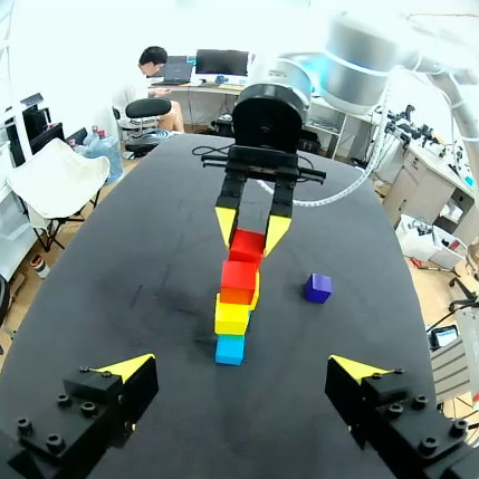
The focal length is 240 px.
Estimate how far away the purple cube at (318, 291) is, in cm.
35.6
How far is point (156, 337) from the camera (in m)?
0.28
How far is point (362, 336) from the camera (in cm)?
31.6
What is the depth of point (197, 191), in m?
0.48
